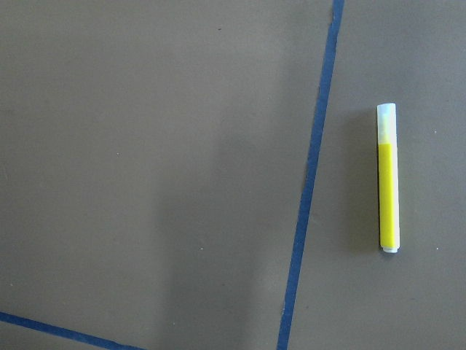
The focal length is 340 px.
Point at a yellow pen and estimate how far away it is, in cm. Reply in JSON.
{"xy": [387, 179], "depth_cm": 30.2}
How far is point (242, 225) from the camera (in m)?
0.330
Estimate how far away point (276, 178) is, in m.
0.325
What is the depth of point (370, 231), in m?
0.312
